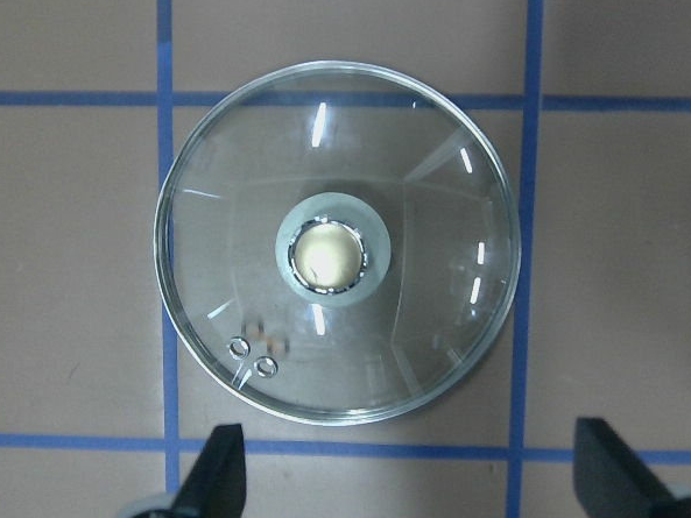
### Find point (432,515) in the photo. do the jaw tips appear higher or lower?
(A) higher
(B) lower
A

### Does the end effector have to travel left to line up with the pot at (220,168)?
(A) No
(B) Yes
B

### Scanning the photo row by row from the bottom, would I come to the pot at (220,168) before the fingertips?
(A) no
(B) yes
A

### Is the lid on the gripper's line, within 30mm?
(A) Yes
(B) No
B

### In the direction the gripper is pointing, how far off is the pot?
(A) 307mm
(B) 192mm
B

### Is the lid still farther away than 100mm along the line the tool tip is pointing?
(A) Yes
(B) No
A

